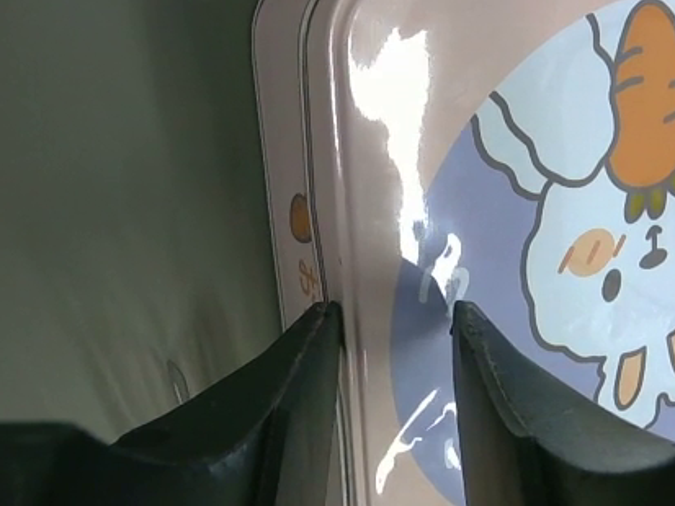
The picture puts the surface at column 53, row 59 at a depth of 0.16 m.
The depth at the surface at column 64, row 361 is 0.18 m.
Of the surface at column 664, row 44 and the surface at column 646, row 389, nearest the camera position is the surface at column 664, row 44.
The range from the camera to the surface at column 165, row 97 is 0.17 m.
